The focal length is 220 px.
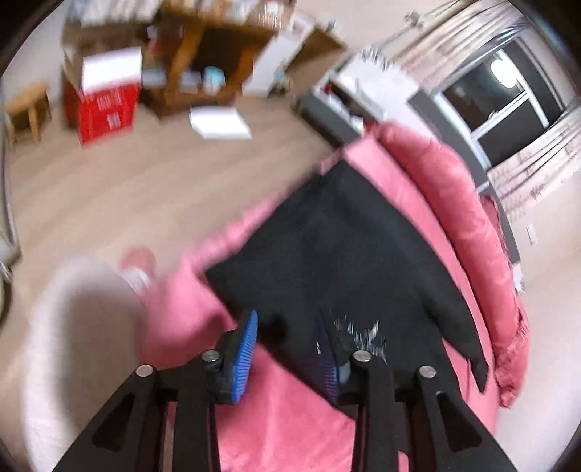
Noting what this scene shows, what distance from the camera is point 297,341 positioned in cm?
17.0

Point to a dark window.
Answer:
[501, 94]

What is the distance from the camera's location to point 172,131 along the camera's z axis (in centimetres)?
81.7

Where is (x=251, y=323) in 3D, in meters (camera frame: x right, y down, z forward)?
(-0.016, 0.033, 0.100)

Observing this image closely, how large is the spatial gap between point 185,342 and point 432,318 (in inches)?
14.96

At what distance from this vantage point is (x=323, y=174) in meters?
0.334

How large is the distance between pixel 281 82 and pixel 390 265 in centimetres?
176.3

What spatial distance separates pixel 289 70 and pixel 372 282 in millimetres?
2240

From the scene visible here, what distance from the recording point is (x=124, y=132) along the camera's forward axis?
2.194 ft

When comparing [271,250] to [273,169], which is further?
[273,169]

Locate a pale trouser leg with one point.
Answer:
(84, 327)

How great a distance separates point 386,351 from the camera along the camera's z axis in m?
0.234

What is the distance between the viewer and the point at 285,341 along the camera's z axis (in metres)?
0.168

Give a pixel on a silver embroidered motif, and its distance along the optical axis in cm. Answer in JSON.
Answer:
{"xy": [363, 334], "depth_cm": 22.5}

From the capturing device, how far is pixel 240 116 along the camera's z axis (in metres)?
1.139

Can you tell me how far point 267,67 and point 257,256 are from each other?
1411mm

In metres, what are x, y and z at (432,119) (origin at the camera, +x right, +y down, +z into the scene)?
(1.161, -1.062, 1.244)

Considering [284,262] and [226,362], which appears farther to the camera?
[284,262]

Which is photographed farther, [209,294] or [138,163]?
[138,163]

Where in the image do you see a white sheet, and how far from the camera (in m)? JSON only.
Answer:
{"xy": [220, 123], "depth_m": 1.010}

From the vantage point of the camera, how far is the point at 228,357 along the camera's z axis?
7.4 cm

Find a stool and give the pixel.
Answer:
(27, 105)

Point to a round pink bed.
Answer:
[291, 418]
